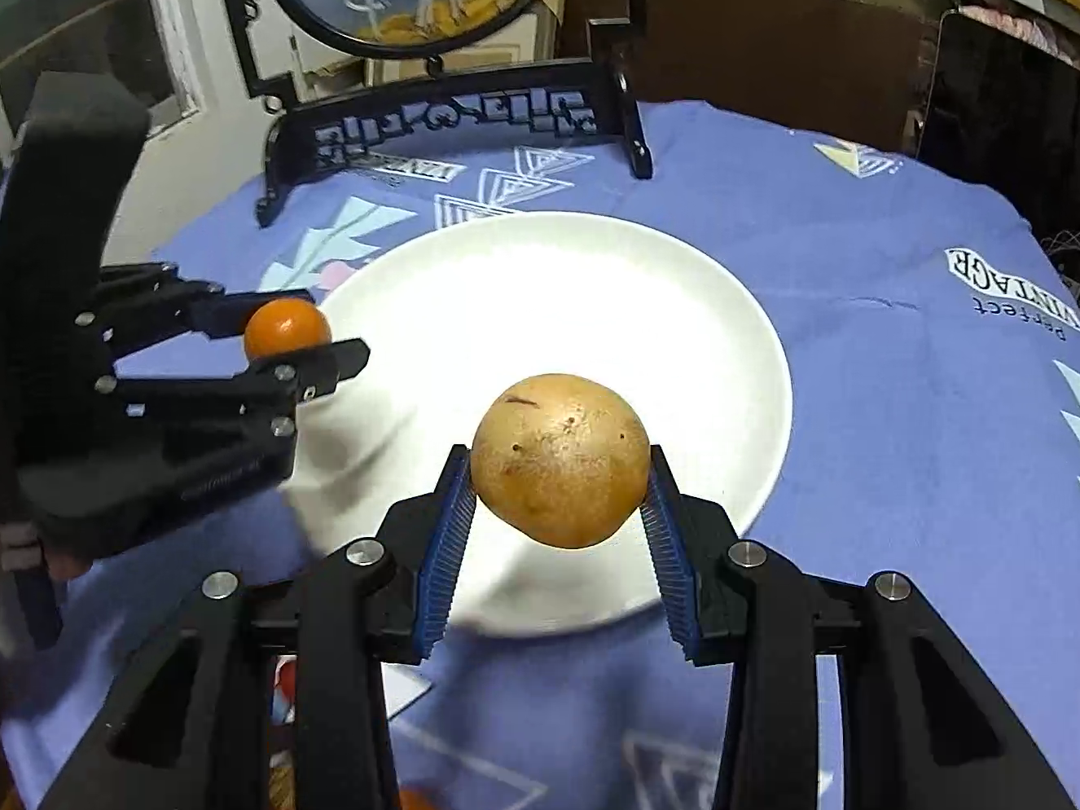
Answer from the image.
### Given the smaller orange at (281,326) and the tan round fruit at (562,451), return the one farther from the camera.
The smaller orange.

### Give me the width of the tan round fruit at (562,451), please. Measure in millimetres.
39 millimetres.

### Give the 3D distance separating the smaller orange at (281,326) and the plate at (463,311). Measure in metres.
0.140 metres.

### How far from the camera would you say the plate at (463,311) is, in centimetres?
30.2 centimetres.

